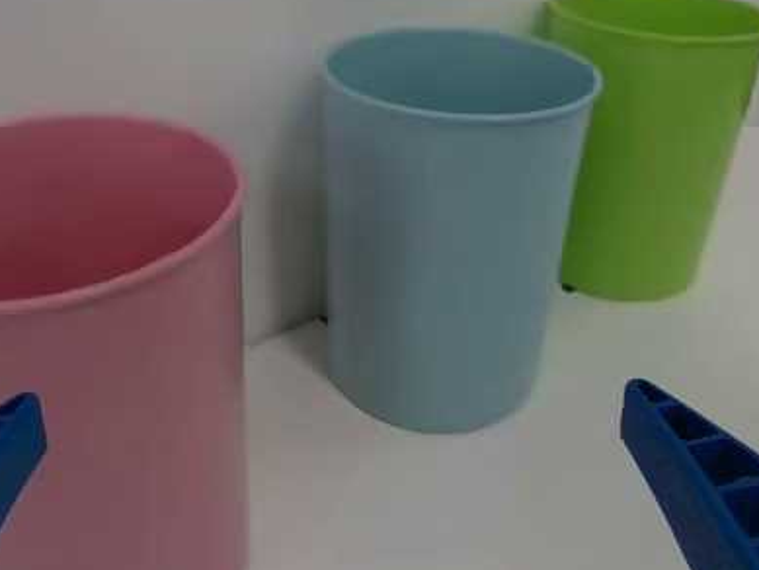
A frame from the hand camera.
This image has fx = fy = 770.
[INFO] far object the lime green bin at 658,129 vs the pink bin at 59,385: the lime green bin
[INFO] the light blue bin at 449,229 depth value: 0.42m
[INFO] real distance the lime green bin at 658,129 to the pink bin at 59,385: 0.45m
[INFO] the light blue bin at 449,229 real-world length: 0.27m
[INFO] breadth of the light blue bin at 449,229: 0.15m
